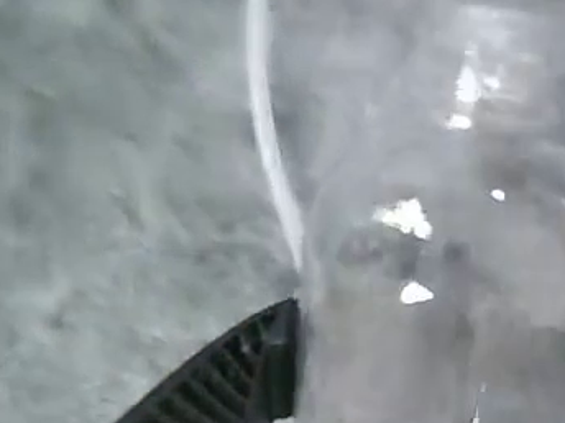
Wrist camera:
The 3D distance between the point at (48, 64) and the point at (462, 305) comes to 8 centimeters.
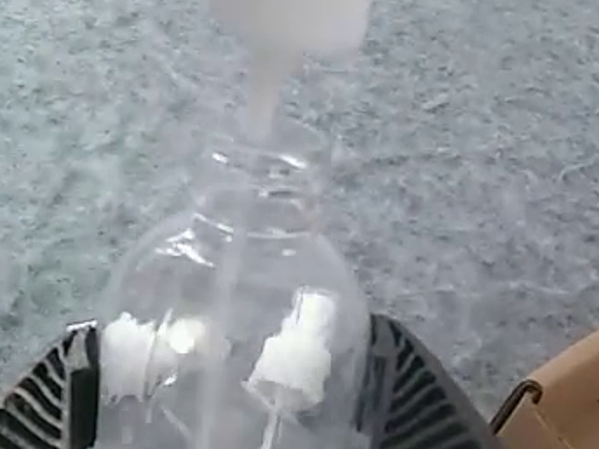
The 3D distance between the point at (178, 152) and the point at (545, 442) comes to 17 centimeters.
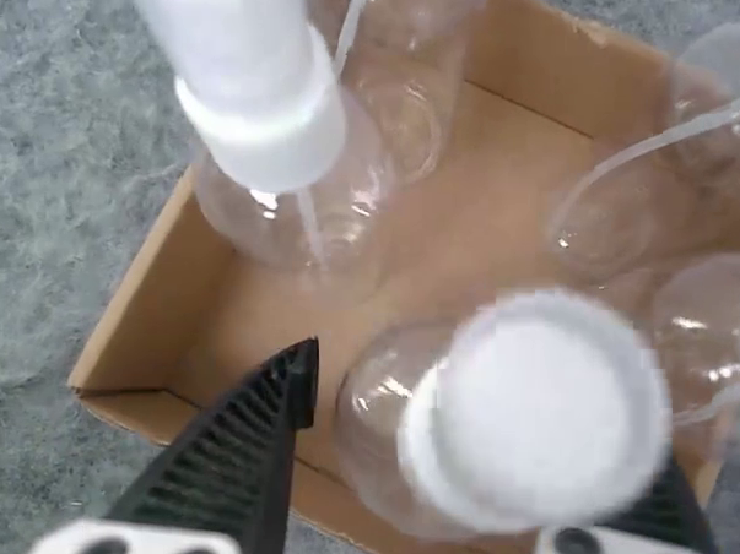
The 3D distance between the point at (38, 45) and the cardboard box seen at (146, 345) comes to 14 centimeters.
